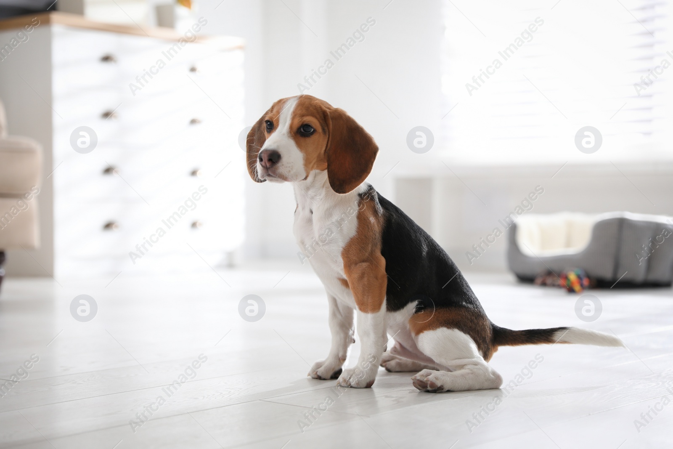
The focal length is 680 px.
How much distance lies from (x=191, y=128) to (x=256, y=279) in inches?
61.0

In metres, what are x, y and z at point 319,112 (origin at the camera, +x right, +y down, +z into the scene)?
(-0.04, -0.28, 1.71)

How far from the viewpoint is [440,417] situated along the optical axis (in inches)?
57.7

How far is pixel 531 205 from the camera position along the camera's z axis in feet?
19.1

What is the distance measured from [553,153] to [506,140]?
433 millimetres

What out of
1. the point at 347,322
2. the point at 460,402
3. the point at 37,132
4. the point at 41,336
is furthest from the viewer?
the point at 37,132

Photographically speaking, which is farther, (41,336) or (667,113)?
(667,113)

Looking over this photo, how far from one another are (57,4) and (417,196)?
3390mm

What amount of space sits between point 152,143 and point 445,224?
8.83 ft

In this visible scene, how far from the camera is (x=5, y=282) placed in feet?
15.1

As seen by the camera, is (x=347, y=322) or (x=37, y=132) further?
(x=37, y=132)

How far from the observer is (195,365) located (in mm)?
2107

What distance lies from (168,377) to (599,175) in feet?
14.7

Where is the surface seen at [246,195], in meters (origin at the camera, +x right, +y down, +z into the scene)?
(-0.90, -0.29, 6.81)

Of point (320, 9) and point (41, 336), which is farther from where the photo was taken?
point (320, 9)

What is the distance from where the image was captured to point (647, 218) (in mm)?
4602

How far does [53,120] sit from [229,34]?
2.24 m

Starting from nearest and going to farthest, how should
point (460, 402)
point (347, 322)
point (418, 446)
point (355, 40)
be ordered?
point (418, 446) → point (460, 402) → point (347, 322) → point (355, 40)

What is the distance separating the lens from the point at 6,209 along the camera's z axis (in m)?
3.63

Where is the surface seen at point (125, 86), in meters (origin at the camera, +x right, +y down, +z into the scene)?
(-1.62, -1.05, 5.23)

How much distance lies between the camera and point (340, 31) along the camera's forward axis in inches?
265

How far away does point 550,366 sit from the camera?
208cm

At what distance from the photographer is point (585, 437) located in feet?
4.44
